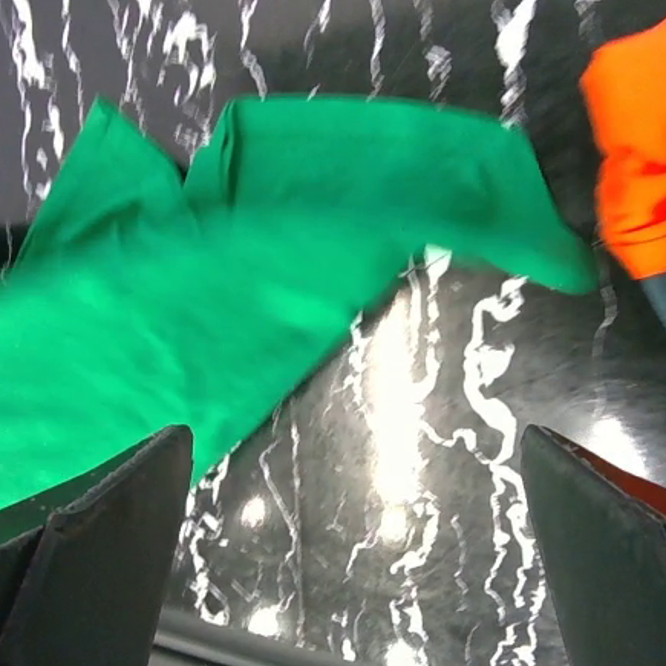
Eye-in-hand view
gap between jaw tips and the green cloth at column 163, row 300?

9.8 inches

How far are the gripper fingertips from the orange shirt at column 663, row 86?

5.6 inches

